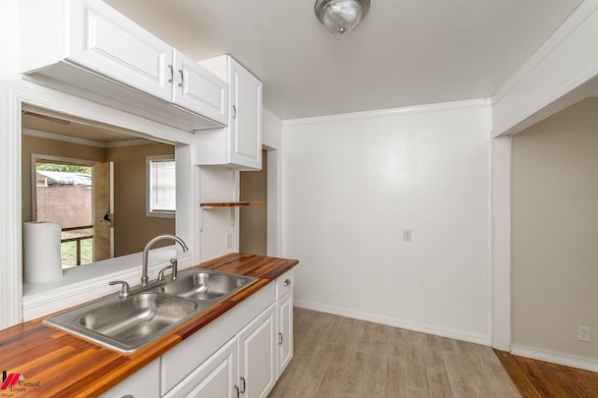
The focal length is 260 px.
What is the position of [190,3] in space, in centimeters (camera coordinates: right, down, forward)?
(-54, -97, 126)

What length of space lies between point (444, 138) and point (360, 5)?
5.94 ft

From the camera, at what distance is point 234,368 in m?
1.34

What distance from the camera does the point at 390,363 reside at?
2.14 m

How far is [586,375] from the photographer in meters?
2.02

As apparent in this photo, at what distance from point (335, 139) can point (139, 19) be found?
208cm

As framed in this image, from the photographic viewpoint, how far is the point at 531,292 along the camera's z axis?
2265mm

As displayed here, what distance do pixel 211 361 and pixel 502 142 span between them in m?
2.81

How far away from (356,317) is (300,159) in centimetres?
195

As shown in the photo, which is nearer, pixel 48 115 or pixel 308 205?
pixel 48 115

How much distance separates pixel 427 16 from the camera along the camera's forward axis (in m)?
1.35

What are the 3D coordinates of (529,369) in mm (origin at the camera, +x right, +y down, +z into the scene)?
(1873, 1392, 2092)

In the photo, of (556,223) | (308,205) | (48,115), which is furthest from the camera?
(308,205)

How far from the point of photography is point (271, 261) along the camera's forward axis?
2.07 m

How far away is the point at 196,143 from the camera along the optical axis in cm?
188

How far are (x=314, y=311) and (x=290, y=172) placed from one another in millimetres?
1713

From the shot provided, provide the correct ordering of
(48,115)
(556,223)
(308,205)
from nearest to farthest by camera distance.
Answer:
(48,115)
(556,223)
(308,205)

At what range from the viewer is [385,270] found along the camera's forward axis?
2790 millimetres

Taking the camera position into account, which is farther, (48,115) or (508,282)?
(508,282)

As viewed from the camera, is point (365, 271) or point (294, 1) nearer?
point (294, 1)

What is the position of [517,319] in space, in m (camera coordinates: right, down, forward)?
(1.96, 1.09, 2.31)

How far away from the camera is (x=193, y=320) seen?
108 centimetres

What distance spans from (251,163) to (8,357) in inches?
60.2
